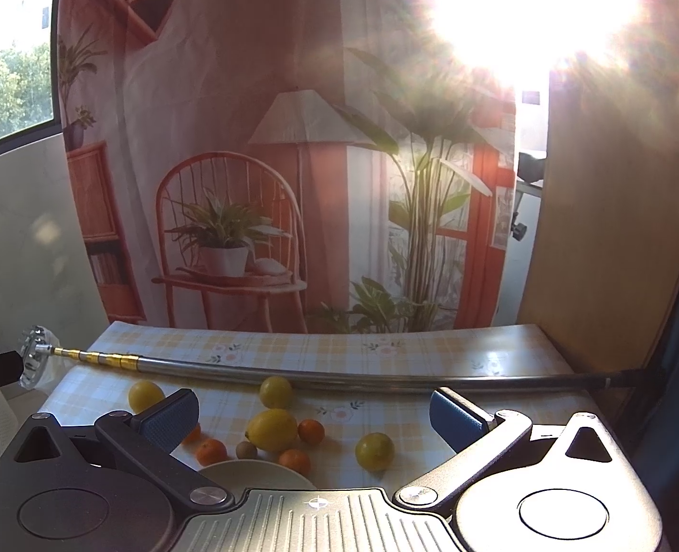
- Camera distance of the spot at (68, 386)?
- Approximately 0.490 metres.
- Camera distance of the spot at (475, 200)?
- Approximately 0.769 metres.
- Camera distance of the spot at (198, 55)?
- Approximately 0.688 metres.
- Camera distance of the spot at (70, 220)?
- Approximately 1.056 metres.
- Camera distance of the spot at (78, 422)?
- Approximately 0.419 metres.
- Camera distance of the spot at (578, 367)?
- Approximately 0.575 metres.
